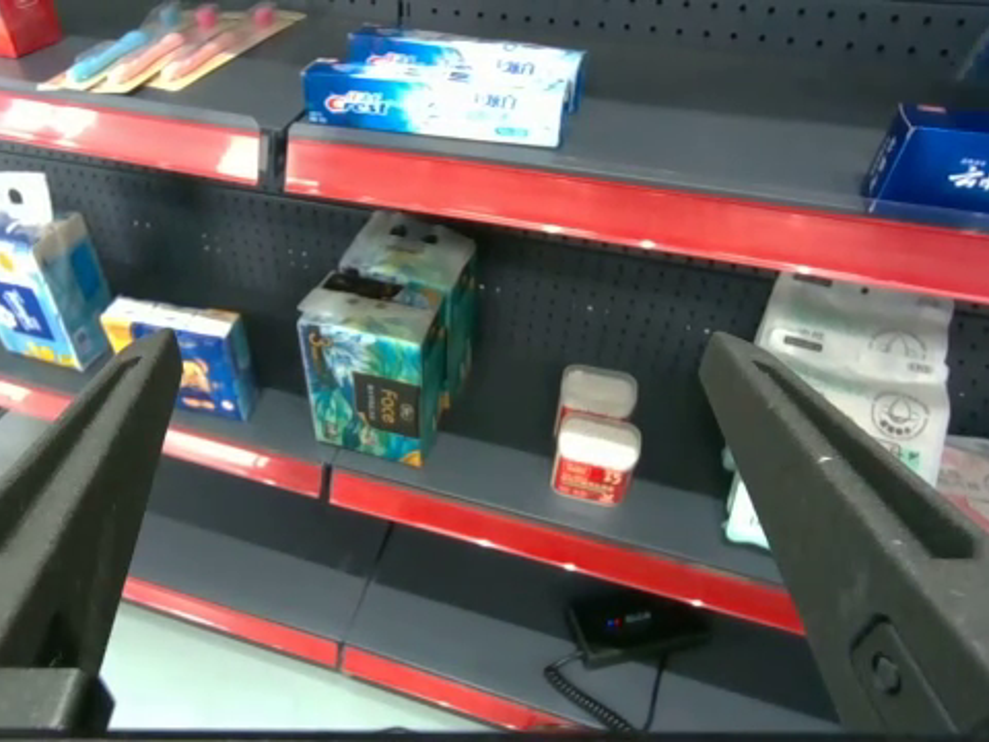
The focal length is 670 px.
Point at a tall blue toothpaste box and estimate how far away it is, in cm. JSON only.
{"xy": [31, 268], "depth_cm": 75.9}
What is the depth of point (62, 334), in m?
0.812
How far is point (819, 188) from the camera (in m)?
0.432
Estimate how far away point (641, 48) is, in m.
0.636
